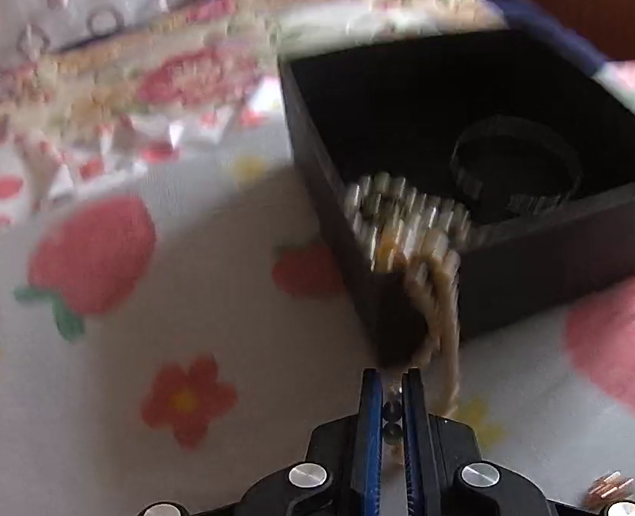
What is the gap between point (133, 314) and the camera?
0.19 meters

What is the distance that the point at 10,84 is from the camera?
99.8 cm

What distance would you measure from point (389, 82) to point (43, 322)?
0.644 feet

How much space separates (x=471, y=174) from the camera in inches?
8.04

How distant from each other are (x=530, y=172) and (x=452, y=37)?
0.246 ft

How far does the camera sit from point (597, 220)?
0.13 metres

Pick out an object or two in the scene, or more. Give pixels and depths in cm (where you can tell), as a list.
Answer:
- dark bangle [516, 172]
- pearl necklace [439, 313]
- black open box [585, 237]: 13.1 cm

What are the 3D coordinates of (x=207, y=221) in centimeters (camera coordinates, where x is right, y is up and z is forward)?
(-5.2, 1.7, 21.5)

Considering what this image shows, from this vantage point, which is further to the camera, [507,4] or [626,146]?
[507,4]

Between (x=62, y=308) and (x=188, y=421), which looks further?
(x=62, y=308)

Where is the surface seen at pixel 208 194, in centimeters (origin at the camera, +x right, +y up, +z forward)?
(-5.4, 3.1, 22.8)

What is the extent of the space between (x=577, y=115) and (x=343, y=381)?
0.512 ft

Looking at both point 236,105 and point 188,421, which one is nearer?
point 188,421

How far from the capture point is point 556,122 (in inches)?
7.87

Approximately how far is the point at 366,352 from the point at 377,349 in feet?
0.04

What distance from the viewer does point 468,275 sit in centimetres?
12.7

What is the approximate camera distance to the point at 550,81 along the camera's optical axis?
0.20m

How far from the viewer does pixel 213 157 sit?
9.73 inches
